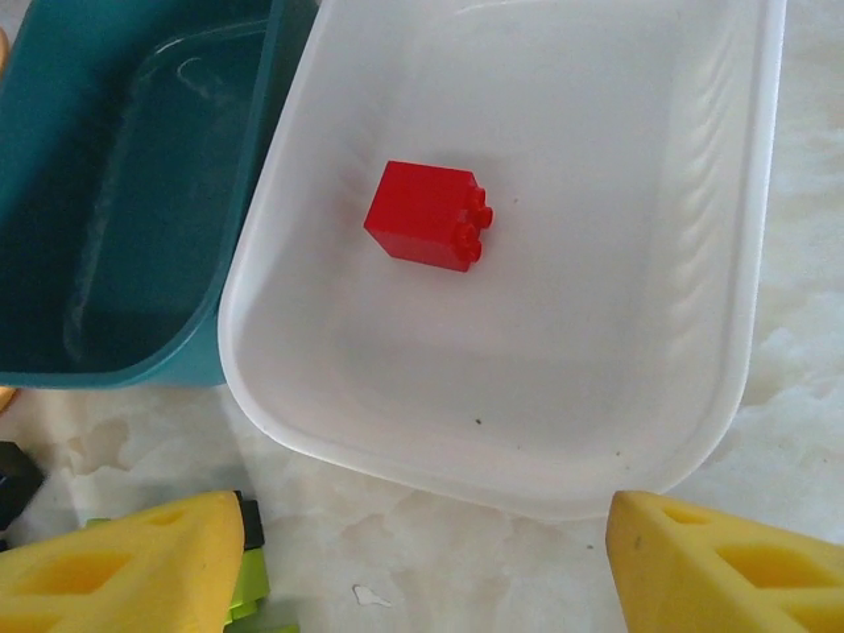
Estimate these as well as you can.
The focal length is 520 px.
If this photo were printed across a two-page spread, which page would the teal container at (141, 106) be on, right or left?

left

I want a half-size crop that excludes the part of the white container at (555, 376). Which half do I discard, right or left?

right

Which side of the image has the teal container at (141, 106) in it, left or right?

left

